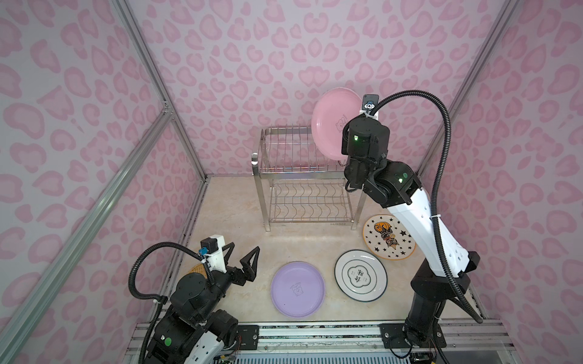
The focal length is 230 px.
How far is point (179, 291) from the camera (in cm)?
45.3
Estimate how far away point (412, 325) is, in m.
0.64
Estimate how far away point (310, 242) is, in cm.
97.4
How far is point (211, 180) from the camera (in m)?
1.22
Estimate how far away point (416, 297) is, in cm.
56.3
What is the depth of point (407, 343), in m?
0.73
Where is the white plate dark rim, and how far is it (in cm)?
(359, 274), 88.2 cm
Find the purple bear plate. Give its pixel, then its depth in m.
(298, 288), 0.847 m
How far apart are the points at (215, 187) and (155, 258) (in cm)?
43.2
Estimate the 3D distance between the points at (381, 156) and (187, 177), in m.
1.01
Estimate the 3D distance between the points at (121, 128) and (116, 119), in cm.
2.9
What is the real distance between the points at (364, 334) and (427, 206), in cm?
56.3
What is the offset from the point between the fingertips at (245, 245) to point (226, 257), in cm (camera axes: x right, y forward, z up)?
-5.7, 0.2, -3.4
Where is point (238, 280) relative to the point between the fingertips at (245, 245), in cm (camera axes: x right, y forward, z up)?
0.2, -8.6, -6.6
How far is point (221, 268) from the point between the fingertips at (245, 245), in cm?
11.1
